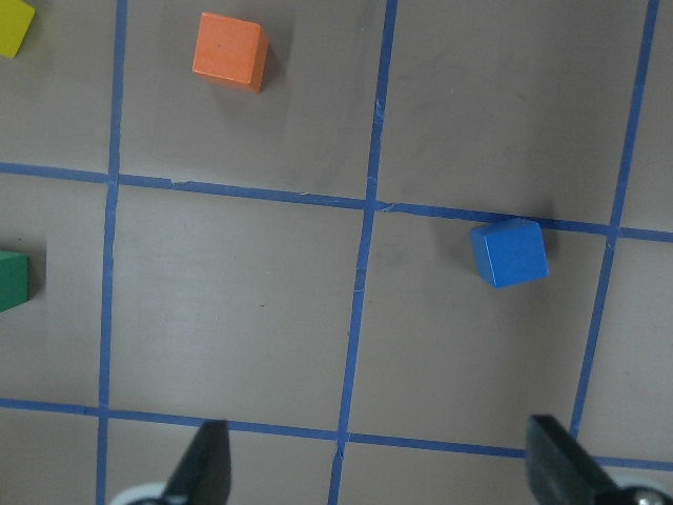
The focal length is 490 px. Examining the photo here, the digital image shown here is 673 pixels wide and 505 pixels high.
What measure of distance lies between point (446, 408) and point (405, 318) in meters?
0.103

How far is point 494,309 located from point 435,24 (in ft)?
0.888

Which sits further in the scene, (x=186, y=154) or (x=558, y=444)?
(x=186, y=154)

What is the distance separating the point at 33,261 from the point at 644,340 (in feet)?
1.972

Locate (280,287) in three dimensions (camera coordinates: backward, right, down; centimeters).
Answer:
(-47.3, -5.7, 3.4)

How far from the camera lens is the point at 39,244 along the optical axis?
18.41 inches

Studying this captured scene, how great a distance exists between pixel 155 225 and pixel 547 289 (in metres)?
0.381

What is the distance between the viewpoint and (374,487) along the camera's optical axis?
0.505m

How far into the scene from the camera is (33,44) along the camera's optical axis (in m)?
0.440

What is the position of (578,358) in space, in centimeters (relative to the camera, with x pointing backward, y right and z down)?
(-48.4, 23.8, 10.5)

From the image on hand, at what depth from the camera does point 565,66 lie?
1.454ft

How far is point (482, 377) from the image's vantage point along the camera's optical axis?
0.487 metres

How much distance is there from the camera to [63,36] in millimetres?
439

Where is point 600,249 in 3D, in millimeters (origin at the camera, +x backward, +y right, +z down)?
(-467, 251, -3)

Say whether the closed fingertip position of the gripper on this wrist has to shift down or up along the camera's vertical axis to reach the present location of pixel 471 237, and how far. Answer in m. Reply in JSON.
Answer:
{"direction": "up", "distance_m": 0.072}

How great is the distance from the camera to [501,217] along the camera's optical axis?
1.516 ft

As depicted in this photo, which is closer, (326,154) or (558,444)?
(558,444)

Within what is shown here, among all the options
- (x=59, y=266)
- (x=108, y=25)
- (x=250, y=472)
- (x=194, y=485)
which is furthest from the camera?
(x=250, y=472)

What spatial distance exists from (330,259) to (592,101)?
0.282 meters

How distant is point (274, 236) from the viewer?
1.529 ft

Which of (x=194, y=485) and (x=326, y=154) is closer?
(x=194, y=485)

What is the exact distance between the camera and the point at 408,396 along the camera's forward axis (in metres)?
0.490

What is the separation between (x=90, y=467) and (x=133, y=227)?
25.5 cm

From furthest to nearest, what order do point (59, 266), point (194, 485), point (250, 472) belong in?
point (250, 472), point (59, 266), point (194, 485)

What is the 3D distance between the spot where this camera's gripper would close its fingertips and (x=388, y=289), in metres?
0.316

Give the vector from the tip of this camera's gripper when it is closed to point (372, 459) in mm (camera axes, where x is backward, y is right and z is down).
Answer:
(-340, 23, 154)

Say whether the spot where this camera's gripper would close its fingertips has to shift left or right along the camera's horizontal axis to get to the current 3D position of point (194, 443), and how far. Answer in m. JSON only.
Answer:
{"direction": "left", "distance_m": 0.050}
